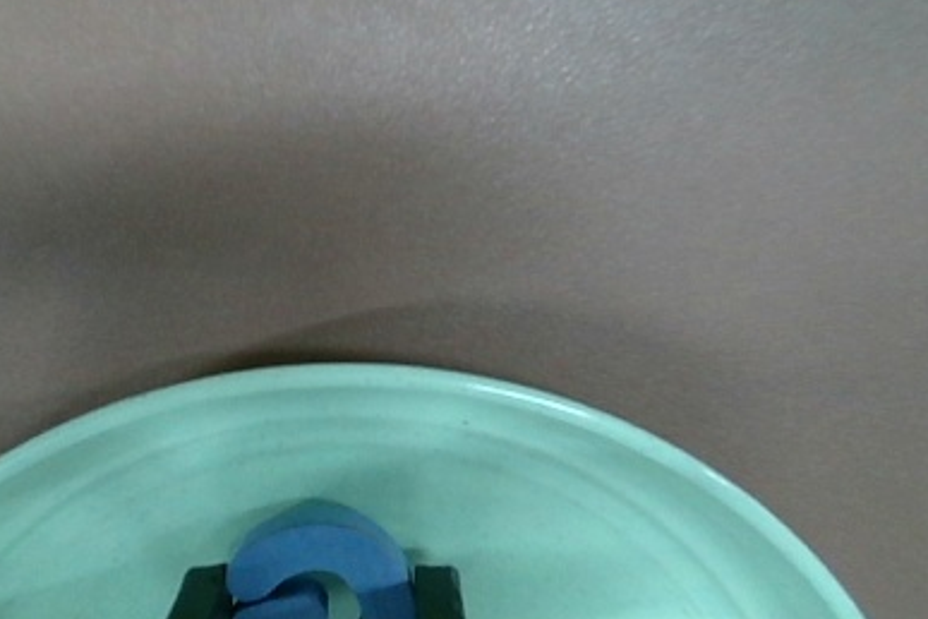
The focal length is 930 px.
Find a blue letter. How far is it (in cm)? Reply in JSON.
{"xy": [310, 608], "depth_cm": 14.7}
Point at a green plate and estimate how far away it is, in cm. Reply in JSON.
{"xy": [665, 529], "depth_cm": 16.0}
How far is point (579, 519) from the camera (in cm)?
16.1
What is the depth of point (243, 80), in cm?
15.3
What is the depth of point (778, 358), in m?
0.163
